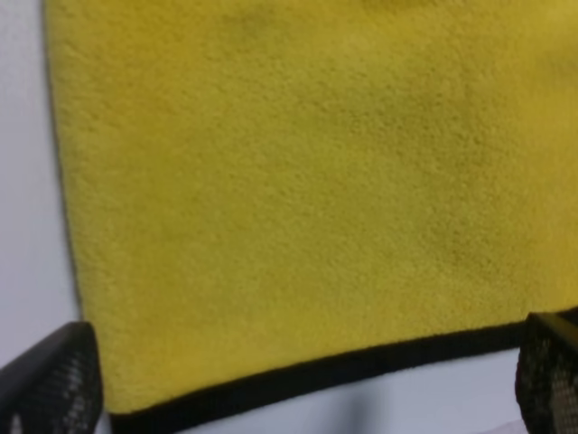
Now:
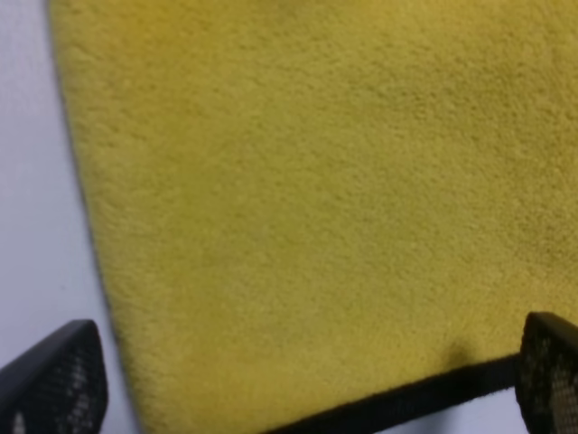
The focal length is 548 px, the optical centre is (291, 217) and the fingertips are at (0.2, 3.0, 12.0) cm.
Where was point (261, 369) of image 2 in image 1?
[205, 333]
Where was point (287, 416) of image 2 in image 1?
[224, 375]
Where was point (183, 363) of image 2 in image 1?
[138, 322]
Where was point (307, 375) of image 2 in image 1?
[244, 342]
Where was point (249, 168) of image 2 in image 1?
[208, 160]
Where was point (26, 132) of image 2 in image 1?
[17, 120]
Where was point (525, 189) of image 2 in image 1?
[437, 199]
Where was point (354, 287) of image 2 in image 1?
[290, 270]
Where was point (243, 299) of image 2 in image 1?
[193, 272]
